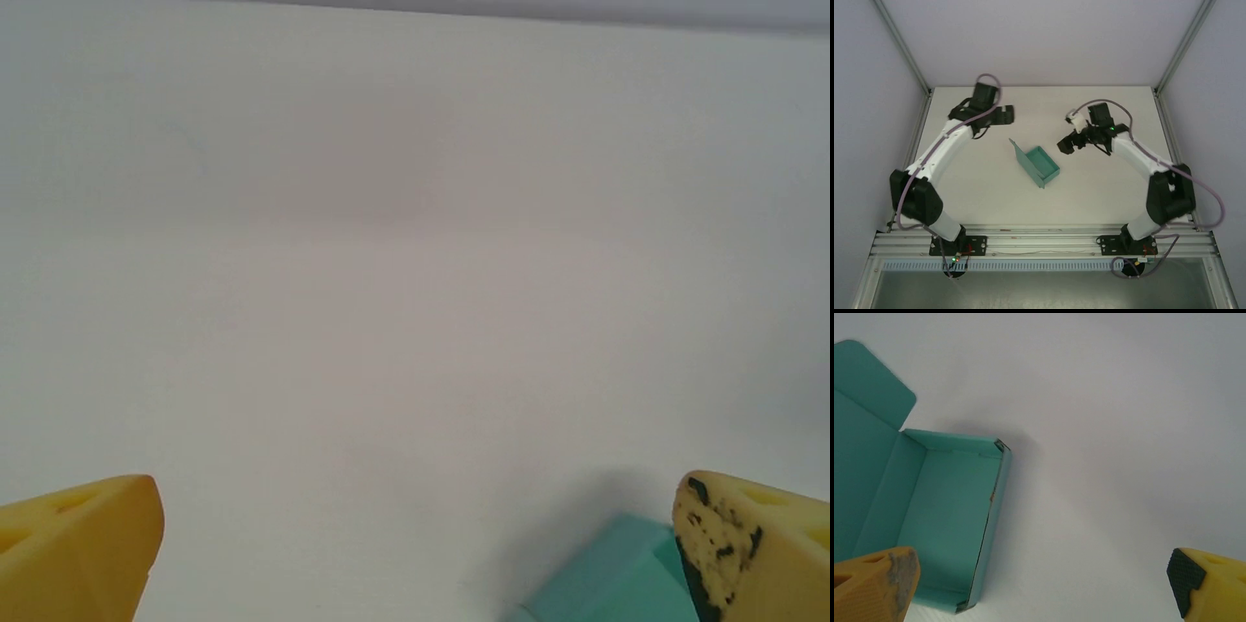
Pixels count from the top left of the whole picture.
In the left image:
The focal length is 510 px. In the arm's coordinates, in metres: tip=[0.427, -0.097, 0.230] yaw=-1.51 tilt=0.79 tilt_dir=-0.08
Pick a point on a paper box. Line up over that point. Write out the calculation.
Paper box: at (603, 583)
Going straight down, the gripper lands at: (367, 485)
Error right in the picture ≈ 0.138 m
Error up in the picture ≈ -0.055 m
Picture right, in the arm's axes = (cos(yaw), sin(yaw)) = (cos(-1.51), sin(-1.51)) = (0.061, -0.998)
Picture up, in the arm's axes = (-sin(yaw), cos(yaw)) = (0.998, 0.061)
Move = error right × picture right + error up × picture up = 0.138 × (0.061, -0.998) + (-0.055) × (0.998, 0.061) = (-0.046, -0.141) m
Target = tip + move = (0.427, -0.097) + (-0.046, -0.141) = (0.381, -0.238) m
Distance to move = √((-0.046)² + (-0.141)²) = 0.148 m
Already lined up (within 0.02 m)? 0.148 ≥ 0.02, so no
